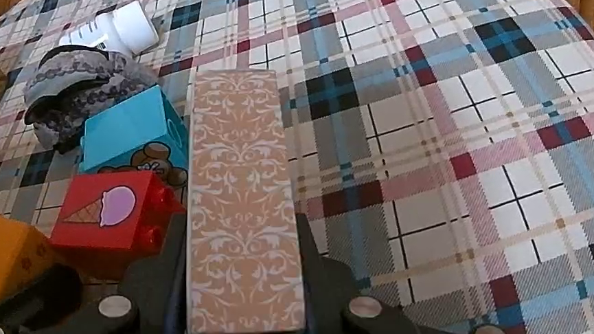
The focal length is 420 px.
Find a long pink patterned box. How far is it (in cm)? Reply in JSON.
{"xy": [247, 308], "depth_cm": 8.0}
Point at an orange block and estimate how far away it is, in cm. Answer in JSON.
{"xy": [18, 246], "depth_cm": 13.1}
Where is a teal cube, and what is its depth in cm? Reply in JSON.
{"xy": [136, 135], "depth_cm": 16.1}
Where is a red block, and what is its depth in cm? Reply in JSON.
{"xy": [113, 218], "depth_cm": 13.6}
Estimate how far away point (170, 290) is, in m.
0.083
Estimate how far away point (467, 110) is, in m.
0.141
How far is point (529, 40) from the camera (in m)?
0.147
